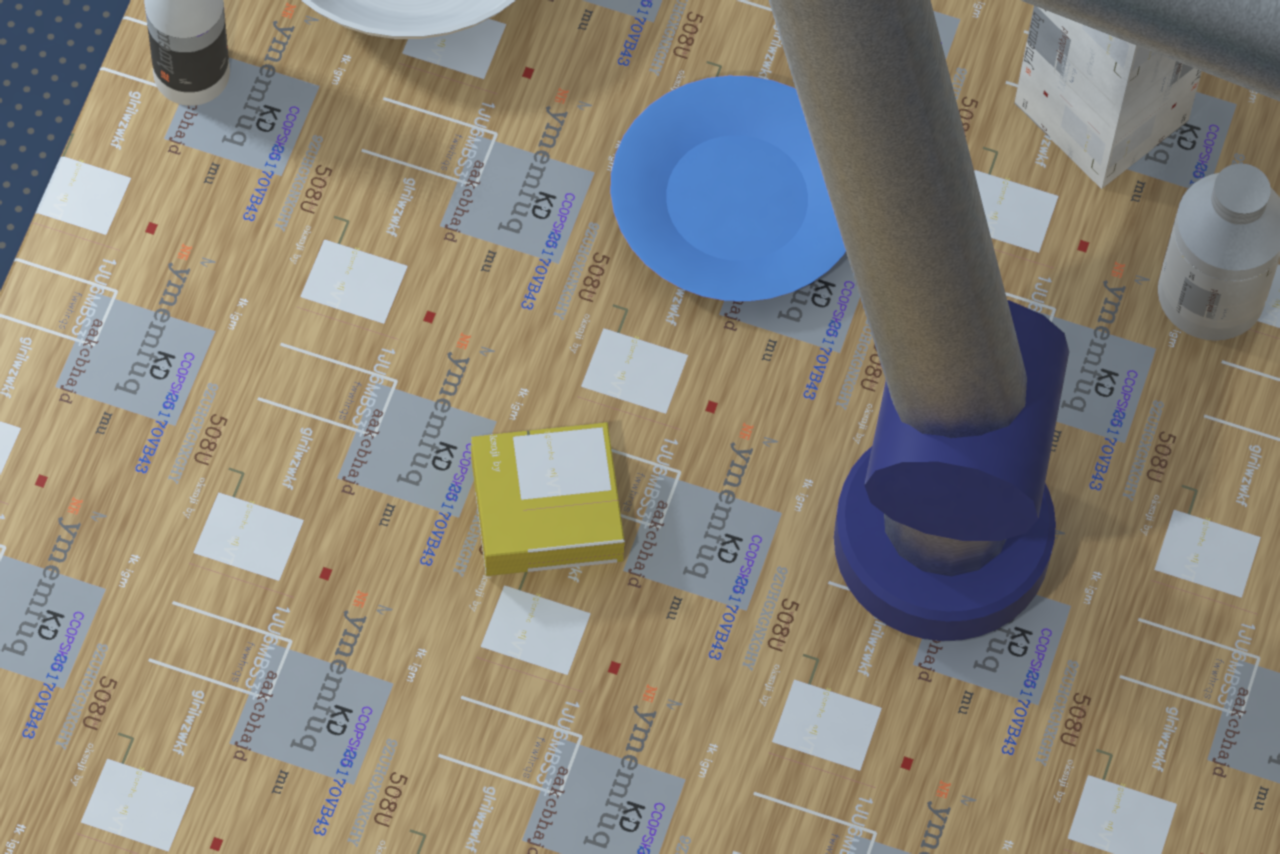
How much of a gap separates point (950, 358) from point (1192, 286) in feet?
1.05

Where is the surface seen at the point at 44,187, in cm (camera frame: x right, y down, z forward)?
(-43.5, -17.5, 359.4)

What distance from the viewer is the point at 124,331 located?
269.1 cm

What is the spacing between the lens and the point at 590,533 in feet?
8.59

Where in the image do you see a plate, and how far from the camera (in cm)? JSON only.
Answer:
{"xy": [726, 191], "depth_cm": 273.5}

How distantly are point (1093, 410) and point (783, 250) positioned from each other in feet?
0.63

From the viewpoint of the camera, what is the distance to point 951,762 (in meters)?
2.60

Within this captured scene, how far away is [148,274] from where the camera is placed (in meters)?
2.71

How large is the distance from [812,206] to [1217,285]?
23.5cm

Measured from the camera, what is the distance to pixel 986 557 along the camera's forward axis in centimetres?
259.8

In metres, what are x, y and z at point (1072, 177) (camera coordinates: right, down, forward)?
(0.242, -0.140, 2.749)

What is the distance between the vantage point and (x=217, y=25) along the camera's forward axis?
2693 mm

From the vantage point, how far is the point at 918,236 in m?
2.28

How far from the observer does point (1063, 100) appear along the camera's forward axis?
2714 mm

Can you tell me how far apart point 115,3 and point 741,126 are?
3.368ft
